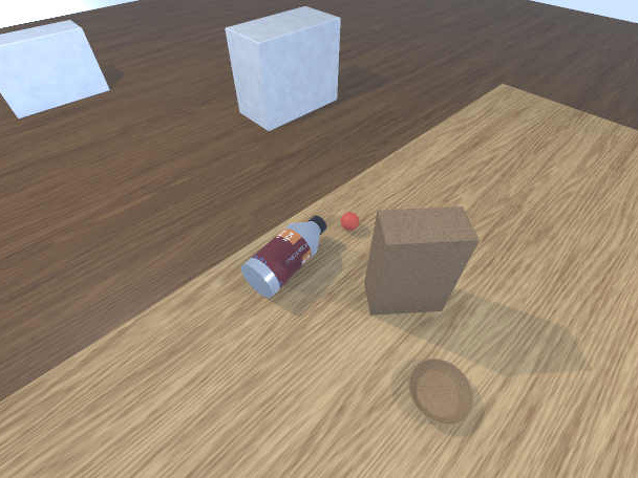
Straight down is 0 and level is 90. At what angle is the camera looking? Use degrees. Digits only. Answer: 41
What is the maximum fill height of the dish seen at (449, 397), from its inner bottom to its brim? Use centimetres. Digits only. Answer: 1.0
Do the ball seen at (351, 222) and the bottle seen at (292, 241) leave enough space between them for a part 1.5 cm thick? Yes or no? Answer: Yes
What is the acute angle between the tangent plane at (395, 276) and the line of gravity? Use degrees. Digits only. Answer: 0
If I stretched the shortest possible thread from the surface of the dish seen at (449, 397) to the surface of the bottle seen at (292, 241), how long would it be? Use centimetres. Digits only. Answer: 19.6
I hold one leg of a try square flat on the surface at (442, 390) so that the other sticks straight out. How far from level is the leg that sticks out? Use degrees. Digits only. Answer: 90
